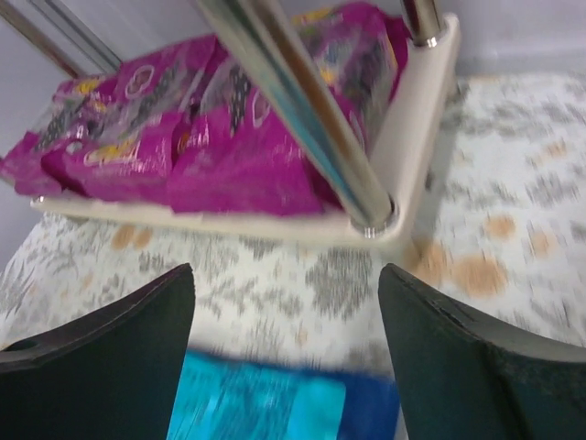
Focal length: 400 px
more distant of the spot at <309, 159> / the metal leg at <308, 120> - the spot at <309, 159>
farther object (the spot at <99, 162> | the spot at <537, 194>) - the spot at <99, 162>
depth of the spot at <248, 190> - 23 centimeters
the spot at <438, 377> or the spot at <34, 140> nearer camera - the spot at <438, 377>
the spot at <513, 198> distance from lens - 27 centimeters
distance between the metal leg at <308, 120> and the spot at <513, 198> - 18 centimeters
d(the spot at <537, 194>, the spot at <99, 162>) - 33 centimeters
